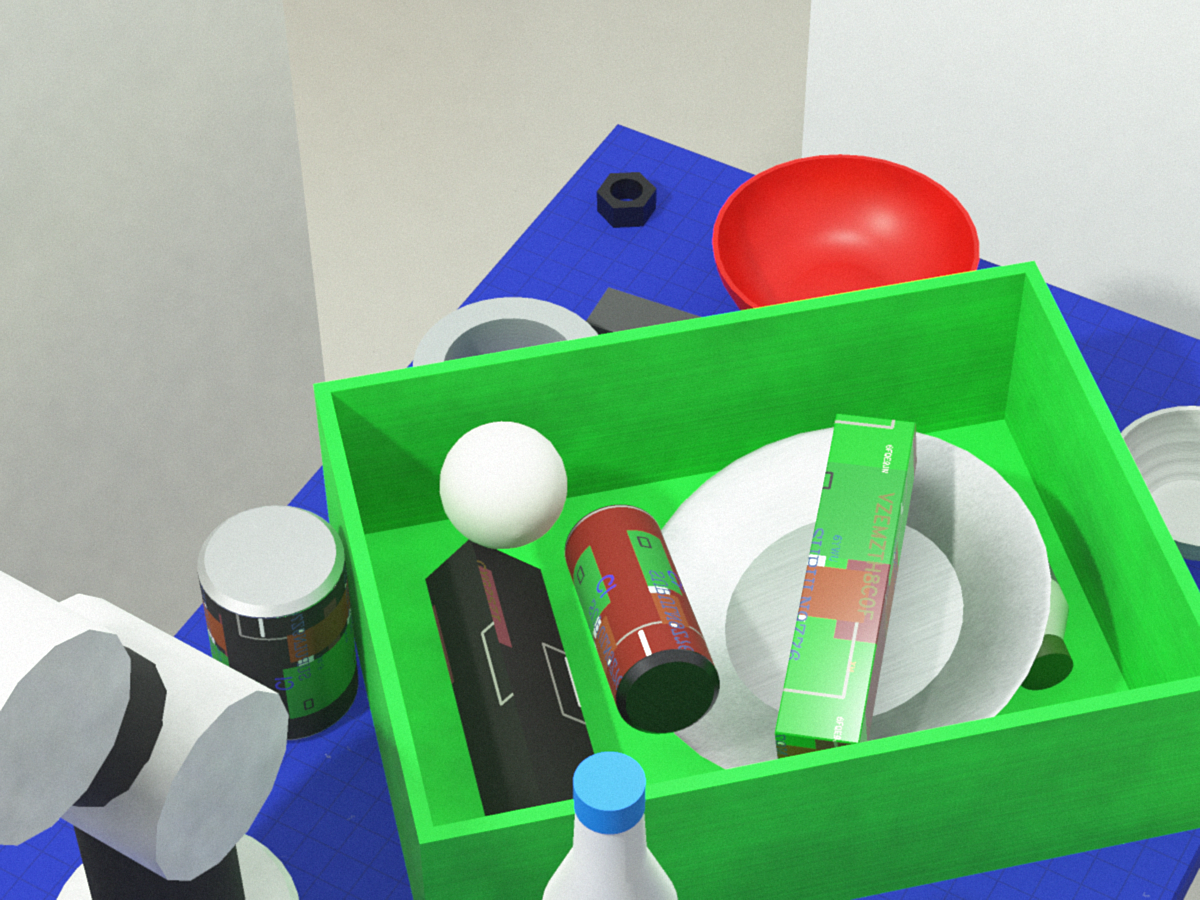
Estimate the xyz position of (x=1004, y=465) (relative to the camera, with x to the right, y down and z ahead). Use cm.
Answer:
(23.0, 0.9, 158.7)

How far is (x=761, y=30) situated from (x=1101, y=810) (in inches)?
76.80

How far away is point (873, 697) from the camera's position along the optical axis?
1407 mm

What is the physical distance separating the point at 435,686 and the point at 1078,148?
777mm

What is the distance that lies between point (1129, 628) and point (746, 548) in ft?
0.681

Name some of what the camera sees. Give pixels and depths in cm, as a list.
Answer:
- bowl [838,230]: 170.9 cm
- can [641,620]: 139.0 cm

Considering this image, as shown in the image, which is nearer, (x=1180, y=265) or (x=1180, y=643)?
(x=1180, y=643)

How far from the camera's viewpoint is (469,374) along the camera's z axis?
1.482 meters

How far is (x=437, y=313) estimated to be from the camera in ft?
9.543

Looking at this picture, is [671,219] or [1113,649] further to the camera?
[671,219]

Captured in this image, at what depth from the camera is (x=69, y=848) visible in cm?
141.7

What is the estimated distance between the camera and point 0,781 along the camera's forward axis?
3.465 ft

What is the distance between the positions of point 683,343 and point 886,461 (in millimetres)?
133

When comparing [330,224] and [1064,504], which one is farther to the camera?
[330,224]

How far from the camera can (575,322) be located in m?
1.604

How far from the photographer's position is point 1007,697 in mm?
1402

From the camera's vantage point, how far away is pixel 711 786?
1.294 meters

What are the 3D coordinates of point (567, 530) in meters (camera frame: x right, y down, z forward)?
(-0.018, 0.045, 1.556)
